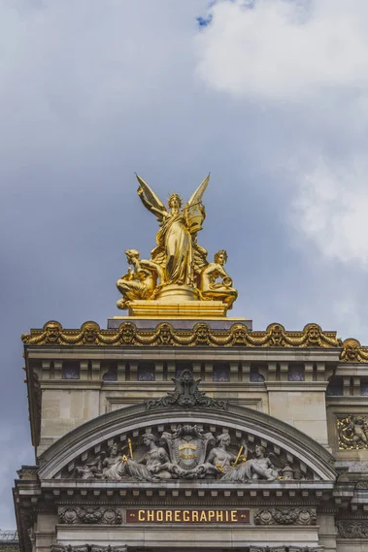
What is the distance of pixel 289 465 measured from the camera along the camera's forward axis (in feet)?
178

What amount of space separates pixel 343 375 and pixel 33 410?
1060cm

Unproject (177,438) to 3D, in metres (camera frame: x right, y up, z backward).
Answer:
(-0.21, -5.02, -54.42)

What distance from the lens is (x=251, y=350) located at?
56380 mm

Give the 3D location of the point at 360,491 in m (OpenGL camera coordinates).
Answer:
(5.49, -6.69, -54.86)

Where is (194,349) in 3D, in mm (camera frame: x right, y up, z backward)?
(340, -2352, -56317)

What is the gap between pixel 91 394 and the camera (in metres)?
56.1

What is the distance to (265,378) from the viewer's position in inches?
2231

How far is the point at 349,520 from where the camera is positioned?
180 ft

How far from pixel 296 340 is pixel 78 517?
9182mm

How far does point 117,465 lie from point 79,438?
4.68ft

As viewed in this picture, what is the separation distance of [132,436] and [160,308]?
6.51 metres

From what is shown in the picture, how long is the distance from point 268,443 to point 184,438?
2.60m

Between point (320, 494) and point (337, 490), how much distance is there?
571 millimetres

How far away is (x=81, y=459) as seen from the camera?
53.8 m

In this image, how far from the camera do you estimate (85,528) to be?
53170 millimetres

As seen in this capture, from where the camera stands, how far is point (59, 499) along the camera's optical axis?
2098 inches

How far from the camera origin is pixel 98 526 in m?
53.2
